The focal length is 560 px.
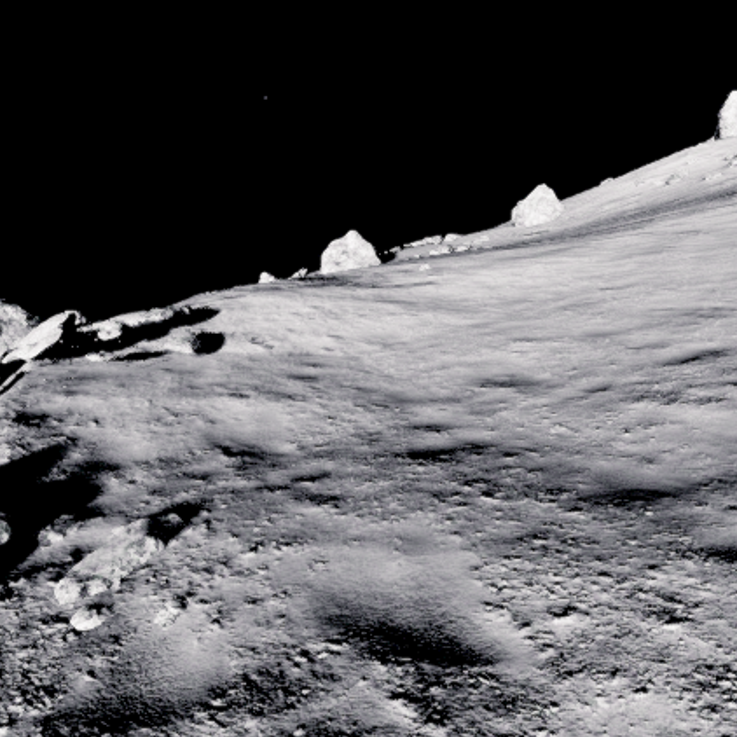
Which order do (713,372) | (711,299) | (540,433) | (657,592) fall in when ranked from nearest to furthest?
(657,592)
(540,433)
(713,372)
(711,299)

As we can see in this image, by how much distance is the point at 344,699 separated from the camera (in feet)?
10.1

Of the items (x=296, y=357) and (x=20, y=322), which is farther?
(x=20, y=322)

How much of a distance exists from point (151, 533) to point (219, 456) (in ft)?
6.93

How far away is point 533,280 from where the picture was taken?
51.5ft

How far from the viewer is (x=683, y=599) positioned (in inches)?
133

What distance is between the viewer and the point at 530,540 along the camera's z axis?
4241mm

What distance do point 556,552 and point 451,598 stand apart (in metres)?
0.89

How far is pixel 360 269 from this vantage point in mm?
21796

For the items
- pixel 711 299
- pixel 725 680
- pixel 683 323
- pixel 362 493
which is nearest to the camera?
pixel 725 680

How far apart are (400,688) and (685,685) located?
149cm

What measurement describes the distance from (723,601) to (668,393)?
161 inches

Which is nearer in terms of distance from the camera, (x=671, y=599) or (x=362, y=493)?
(x=671, y=599)

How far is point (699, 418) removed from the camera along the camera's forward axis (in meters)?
6.10

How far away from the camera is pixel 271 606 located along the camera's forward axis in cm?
391

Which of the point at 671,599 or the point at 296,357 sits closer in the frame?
the point at 671,599

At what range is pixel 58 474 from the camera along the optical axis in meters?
6.78

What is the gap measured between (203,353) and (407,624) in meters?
10.3

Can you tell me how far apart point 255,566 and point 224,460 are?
2.74 metres

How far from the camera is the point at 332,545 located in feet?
14.8

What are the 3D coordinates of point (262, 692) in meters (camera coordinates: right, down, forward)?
(-0.62, 1.90, 3.22)

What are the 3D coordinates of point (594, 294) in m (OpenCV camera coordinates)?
(5.29, -1.72, 13.15)

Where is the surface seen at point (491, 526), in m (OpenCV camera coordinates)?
(1.00, 1.30, 4.53)
